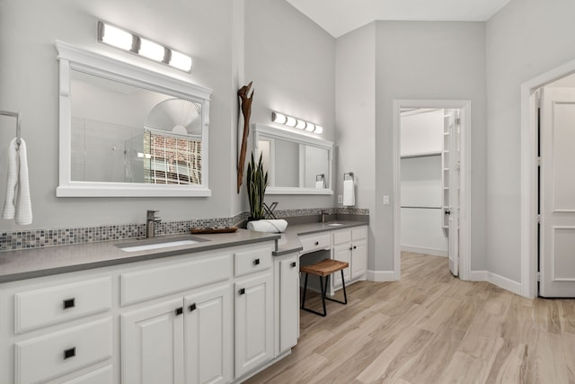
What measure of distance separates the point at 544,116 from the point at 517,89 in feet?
1.34

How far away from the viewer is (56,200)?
155 cm

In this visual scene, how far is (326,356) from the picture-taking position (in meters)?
1.98

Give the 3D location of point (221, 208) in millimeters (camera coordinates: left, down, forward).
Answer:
(548, 134, 2336)

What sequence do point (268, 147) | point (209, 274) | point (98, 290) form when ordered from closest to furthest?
1. point (98, 290)
2. point (209, 274)
3. point (268, 147)

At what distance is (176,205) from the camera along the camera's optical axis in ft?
6.75

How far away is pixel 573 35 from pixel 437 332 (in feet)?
9.78

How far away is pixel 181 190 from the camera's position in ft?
6.74

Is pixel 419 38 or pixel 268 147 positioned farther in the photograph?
pixel 419 38

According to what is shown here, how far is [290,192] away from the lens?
3.26 meters

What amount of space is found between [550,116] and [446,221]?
2130mm

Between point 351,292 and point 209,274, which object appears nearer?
point 209,274

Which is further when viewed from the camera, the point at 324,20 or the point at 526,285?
the point at 324,20

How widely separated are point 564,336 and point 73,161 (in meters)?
3.73

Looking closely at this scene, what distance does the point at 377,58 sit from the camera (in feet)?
12.0

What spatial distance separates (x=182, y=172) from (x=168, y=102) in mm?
511

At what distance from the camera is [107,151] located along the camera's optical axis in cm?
173

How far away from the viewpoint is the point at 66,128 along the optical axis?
5.14 ft

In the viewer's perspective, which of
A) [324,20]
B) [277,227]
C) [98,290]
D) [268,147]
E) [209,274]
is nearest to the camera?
[98,290]

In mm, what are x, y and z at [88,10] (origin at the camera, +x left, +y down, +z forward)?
(1180, -1076, 1670)

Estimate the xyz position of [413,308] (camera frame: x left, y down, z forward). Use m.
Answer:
(-1.25, 1.16, 2.80)

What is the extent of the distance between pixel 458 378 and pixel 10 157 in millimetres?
2663

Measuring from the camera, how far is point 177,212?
2.06 metres
